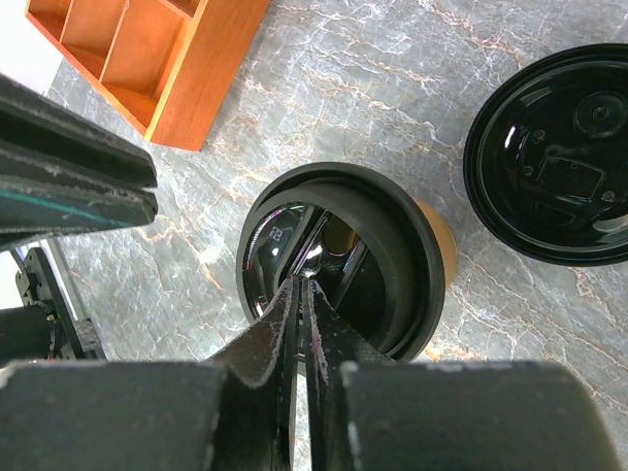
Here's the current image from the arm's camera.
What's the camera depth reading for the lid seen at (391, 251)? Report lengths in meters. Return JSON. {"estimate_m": 0.132}
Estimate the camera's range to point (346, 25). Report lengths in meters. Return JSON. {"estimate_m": 0.257}
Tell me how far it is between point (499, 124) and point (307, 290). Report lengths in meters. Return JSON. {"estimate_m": 0.125}
